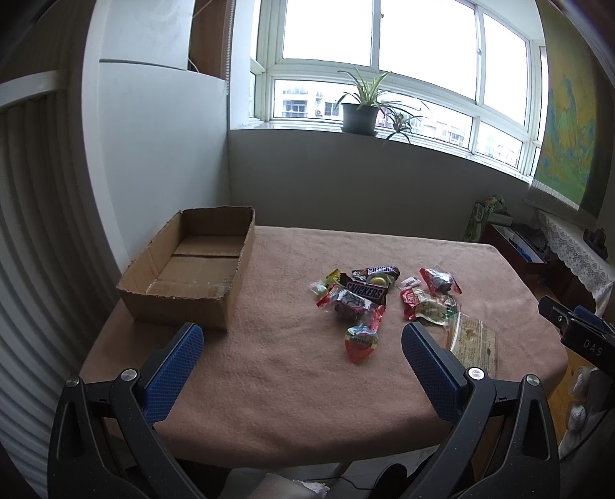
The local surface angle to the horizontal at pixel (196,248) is 3°.
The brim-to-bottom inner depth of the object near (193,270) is 0.059 metres.
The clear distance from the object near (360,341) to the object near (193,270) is 0.136 metres.
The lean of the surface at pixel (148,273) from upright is 6°.
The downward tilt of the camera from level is 33°.
